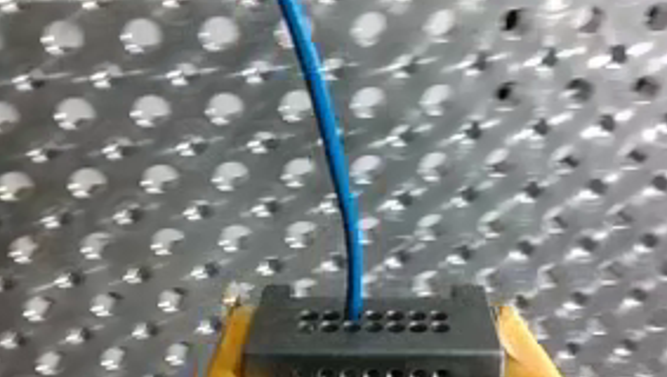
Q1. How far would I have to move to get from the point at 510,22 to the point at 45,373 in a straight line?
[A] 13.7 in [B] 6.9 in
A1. B

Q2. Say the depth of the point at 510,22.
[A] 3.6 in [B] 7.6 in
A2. B

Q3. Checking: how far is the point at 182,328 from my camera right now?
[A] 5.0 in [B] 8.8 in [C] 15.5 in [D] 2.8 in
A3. B

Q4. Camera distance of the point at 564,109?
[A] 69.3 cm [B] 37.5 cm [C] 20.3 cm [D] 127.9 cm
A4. C

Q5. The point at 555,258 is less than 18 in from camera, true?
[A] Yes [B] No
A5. A

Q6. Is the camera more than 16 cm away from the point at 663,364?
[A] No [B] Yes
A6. B

